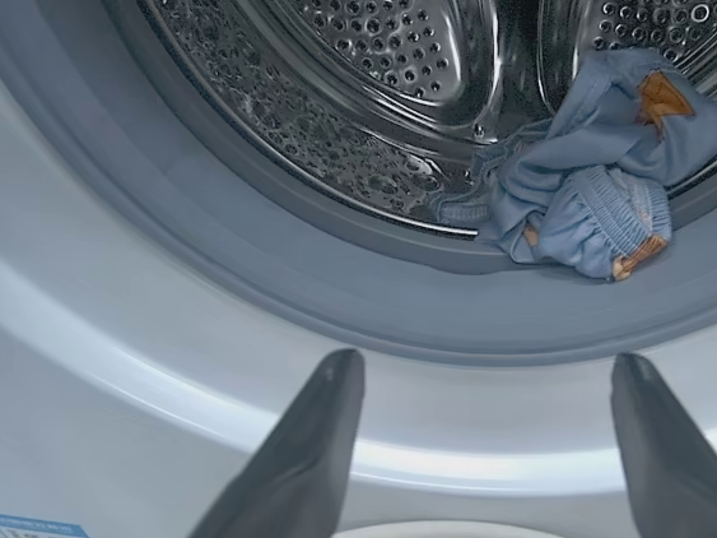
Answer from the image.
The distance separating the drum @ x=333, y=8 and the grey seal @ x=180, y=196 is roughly 367 millimetres.
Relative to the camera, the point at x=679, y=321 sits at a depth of 238 millimetres.
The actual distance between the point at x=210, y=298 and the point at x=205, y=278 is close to 12 millimetres.
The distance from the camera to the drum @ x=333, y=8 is 570 millimetres.
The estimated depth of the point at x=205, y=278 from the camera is 284 millimetres.
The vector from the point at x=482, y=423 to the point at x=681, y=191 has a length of 152 millimetres.
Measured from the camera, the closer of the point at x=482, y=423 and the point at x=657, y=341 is the point at x=657, y=341.
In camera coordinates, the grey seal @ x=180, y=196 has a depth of 265 millimetres.
